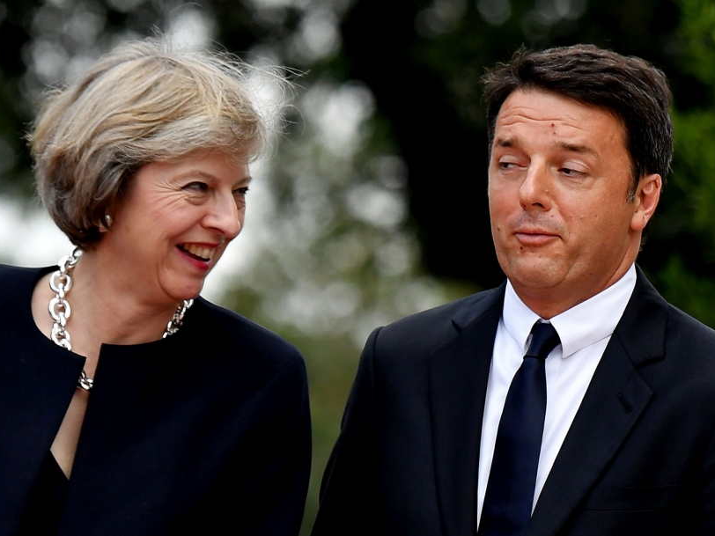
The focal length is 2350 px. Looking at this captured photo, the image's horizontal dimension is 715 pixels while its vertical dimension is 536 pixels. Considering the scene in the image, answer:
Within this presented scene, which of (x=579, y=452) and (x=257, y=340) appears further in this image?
(x=257, y=340)

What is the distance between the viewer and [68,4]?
548 inches

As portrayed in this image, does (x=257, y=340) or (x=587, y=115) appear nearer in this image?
(x=587, y=115)

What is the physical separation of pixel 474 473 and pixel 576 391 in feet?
1.01

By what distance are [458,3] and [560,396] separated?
8204 millimetres

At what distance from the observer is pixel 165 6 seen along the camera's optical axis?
1413cm

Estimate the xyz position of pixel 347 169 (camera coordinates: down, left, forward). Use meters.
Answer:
(-0.64, 0.07, 15.14)

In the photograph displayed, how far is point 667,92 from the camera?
569 cm

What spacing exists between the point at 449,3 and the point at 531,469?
8501 millimetres

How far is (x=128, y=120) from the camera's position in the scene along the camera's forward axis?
5872 millimetres

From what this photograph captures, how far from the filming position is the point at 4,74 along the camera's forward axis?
46.2ft

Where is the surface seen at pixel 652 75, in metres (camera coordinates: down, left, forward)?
(-0.46, -0.70, 5.60)

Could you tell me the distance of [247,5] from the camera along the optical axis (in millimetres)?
14298

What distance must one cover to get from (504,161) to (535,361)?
48 cm

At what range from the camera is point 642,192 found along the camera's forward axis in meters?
5.63

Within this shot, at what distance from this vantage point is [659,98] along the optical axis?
221 inches

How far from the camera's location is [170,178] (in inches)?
232

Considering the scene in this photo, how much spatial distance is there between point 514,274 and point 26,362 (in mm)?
1318

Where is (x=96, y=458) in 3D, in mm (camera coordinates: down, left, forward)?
(475, 649, 5836)

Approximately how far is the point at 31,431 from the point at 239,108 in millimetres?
994
